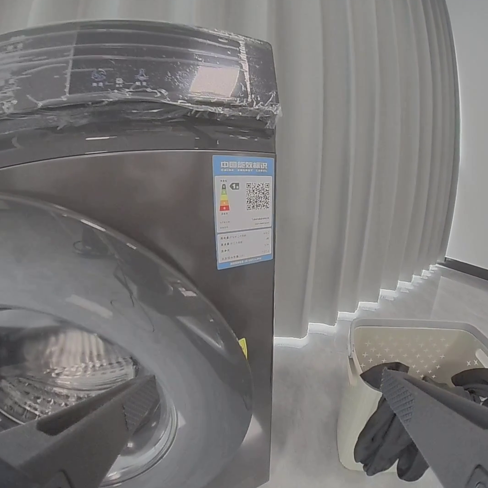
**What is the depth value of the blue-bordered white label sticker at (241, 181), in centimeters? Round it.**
22 centimeters.

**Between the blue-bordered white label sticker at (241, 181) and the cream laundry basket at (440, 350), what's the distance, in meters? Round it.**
0.71 meters.

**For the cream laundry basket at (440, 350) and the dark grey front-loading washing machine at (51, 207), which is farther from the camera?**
The cream laundry basket.

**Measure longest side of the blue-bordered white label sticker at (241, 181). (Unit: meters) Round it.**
0.11 meters.

